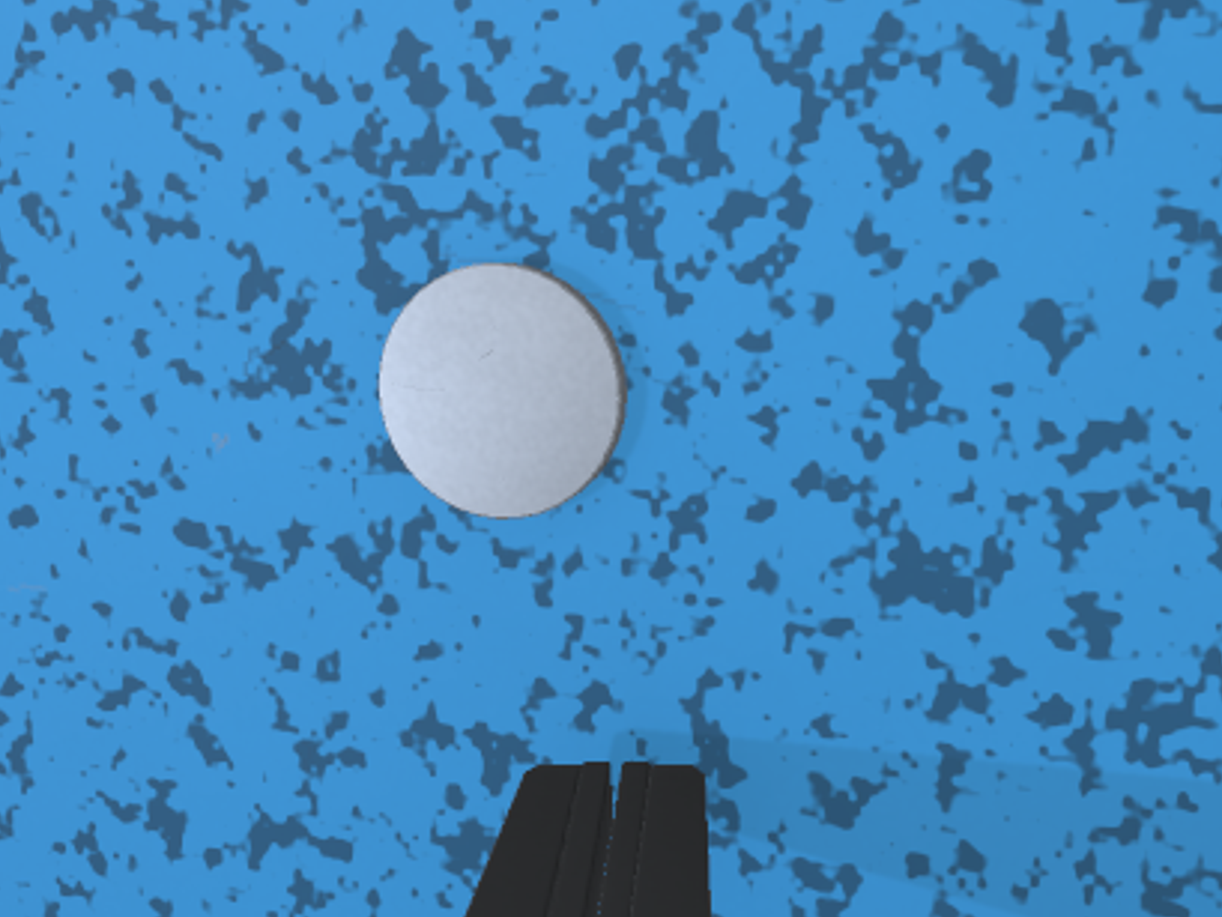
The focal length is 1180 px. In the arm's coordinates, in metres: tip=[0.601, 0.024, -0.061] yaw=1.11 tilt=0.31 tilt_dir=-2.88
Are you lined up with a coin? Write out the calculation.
Coin: at (503, 389)
Where the gripper would land: (630, 771)
Error right in the image ≈ -0.009 m
Error up in the image ≈ 0.032 m
Image right, in the arm's axes = (cos(yaw), sin(yaw)) = (cos(1.11), sin(1.11)) = (0.445, 0.896)
Image up, in the arm's axes = (-sin(yaw), cos(yaw)) = (-0.896, 0.445)
Move = error right × image right + error up × image up = -0.009 × (0.445, 0.896) + 0.032 × (-0.896, 0.445) = (-0.033, 0.006) m
Goal = tip + move = (0.601, 0.024) + (-0.033, 0.006) = (0.568, 0.030) m
Distance to move = √((-0.033)² + 0.006²) = 0.034 m
Lined up (within 0.02 m)? 0.034 ≥ 0.02, so no
